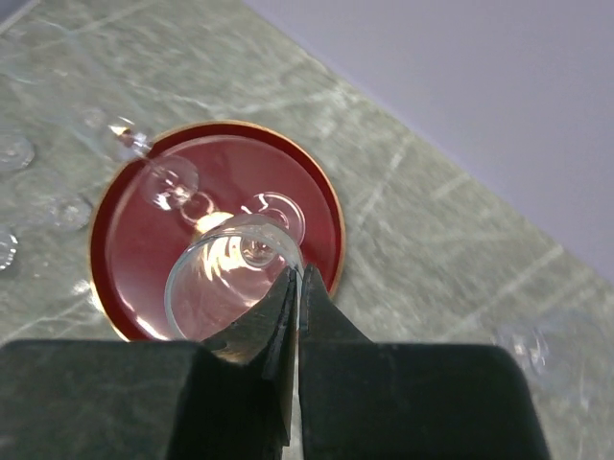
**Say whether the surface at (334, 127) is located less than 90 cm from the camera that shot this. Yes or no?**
Yes

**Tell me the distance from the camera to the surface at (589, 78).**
42.4 cm or so.

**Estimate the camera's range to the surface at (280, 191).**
48.2 cm, roughly.

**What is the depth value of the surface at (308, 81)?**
52.2 cm, roughly.

